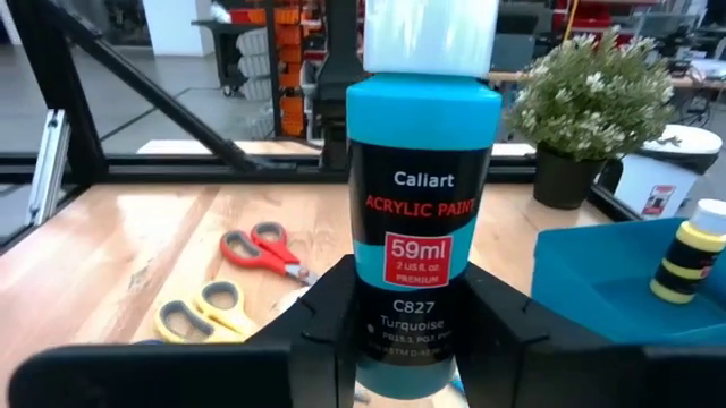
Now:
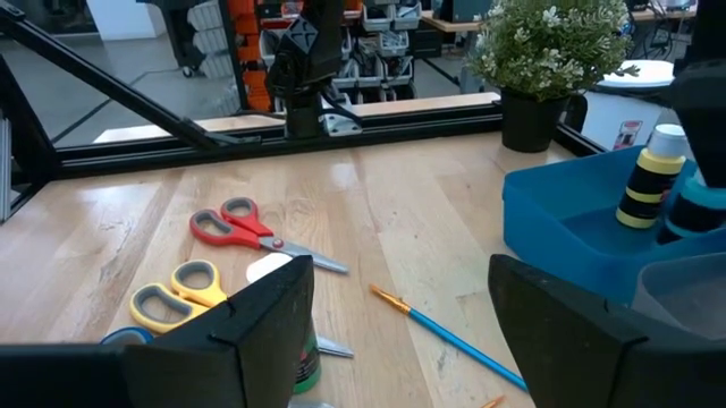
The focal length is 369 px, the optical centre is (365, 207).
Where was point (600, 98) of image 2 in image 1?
[634, 159]
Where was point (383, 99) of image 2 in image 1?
hidden
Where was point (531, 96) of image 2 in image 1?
[568, 155]
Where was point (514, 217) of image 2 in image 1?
[544, 276]
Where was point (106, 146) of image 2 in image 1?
[151, 157]
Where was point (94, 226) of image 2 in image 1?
[129, 233]
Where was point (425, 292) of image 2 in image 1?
hidden
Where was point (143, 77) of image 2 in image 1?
[186, 92]
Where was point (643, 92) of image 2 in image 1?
[678, 157]
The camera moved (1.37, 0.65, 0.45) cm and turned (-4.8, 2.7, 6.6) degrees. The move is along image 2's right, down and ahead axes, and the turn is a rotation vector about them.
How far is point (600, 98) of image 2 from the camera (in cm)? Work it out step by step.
In image 1: (634, 159)
Lens distortion: small
With the camera's turn undone = (634, 159) rotated by (4.8, -2.7, -6.6) degrees = (604, 100)
Parallax in x = 604 - 600 = 4 px, too small to triangulate
Depth by eye: about 161.2 cm
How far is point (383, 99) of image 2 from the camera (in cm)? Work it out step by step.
In image 1: hidden, so can't triangulate
Depth by eye: about 212.9 cm
